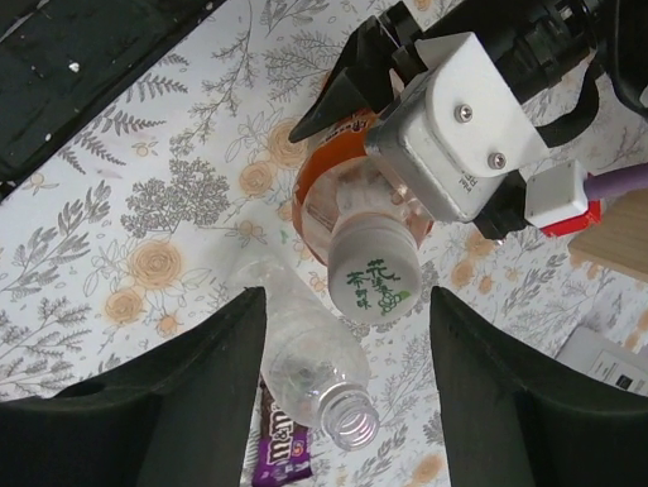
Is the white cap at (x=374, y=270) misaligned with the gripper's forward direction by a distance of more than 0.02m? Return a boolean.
False
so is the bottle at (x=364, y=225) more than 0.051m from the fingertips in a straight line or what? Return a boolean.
False
